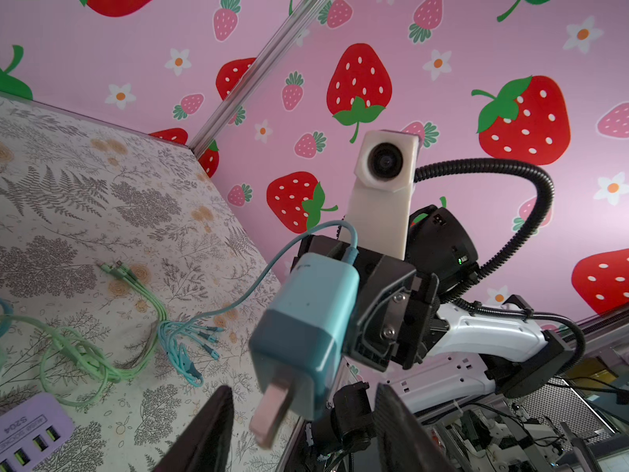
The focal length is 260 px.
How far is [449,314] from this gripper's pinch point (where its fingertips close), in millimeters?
296

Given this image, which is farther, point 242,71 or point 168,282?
point 242,71

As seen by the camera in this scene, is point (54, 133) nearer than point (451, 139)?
Yes

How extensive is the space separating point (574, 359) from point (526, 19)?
64.2 cm

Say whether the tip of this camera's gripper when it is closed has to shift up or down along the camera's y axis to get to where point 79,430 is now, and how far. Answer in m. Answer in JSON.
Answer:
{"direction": "down", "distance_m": 0.135}

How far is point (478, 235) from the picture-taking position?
668 millimetres

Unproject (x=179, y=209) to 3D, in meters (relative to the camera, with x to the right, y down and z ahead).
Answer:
(-0.311, -0.054, 0.596)

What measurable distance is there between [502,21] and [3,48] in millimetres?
932

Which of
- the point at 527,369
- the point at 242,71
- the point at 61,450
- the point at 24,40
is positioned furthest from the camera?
the point at 242,71

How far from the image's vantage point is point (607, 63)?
57.0cm

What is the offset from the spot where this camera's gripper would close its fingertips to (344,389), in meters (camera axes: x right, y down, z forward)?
(0.058, 0.209, 0.383)

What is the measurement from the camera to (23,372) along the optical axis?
251 mm

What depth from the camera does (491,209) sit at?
0.654m

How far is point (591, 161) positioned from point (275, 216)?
756 mm

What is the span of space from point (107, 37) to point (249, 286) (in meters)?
0.530

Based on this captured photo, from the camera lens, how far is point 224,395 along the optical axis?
0.083 m

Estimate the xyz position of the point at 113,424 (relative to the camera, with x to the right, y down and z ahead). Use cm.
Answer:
(-22.9, 20.1, 28.2)

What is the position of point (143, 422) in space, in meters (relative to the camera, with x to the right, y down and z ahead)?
(-0.209, 0.213, 0.305)

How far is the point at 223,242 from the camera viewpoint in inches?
25.90

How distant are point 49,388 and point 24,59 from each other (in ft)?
1.641

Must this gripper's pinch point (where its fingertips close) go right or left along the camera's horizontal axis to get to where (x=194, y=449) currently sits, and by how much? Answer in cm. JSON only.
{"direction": "left", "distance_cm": 2.6}

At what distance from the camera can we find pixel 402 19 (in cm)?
67.4

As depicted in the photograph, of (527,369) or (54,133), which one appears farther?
(54,133)

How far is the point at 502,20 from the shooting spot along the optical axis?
61.5 cm

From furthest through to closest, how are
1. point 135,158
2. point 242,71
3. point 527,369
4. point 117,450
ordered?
point 242,71
point 135,158
point 527,369
point 117,450

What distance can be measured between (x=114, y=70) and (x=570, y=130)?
0.963 metres

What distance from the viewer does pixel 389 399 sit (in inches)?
3.18
